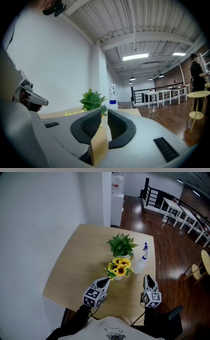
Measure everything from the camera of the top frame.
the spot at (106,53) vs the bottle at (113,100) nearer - The bottle at (113,100)
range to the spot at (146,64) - 9.6 feet
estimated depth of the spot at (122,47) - 6.5 feet
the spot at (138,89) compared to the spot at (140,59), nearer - The spot at (140,59)
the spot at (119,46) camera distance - 6.2 feet
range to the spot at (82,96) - 3.3 feet
